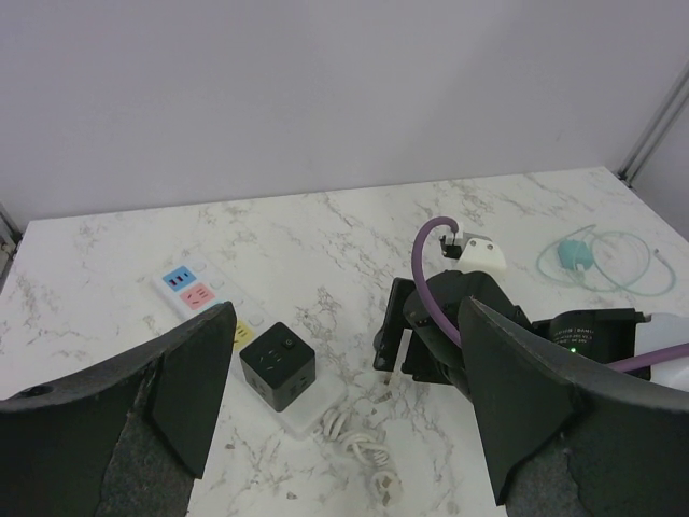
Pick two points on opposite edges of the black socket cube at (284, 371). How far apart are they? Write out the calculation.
True size: about 7.8 cm
Edges: (255, 340), (303, 390)
Size in pixels = sqrt((303 - 255)^2 + (390 - 340)^2) = 69 px
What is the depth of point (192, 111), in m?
0.609
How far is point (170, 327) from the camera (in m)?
0.551
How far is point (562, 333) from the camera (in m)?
0.298
